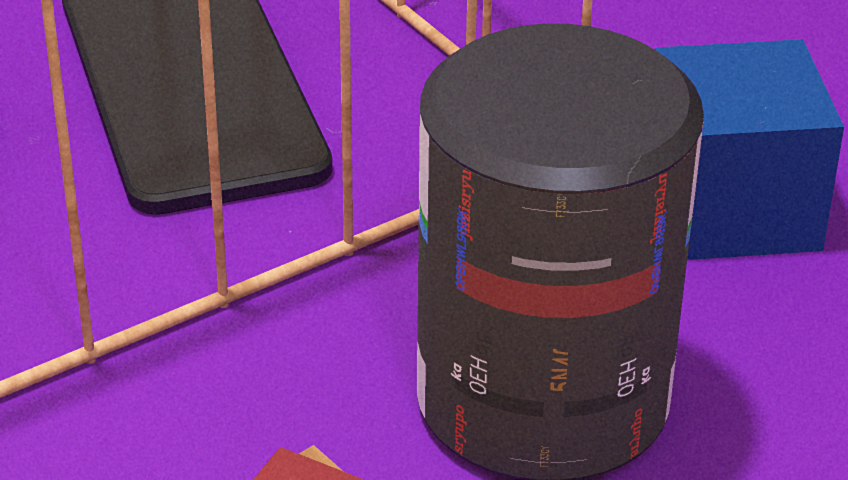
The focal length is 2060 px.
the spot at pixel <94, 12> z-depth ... 752 mm
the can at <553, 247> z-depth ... 522 mm
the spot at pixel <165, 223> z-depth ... 669 mm
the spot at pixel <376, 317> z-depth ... 634 mm
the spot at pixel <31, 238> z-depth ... 662 mm
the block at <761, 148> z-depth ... 632 mm
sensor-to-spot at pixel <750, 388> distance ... 611 mm
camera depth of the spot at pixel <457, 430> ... 576 mm
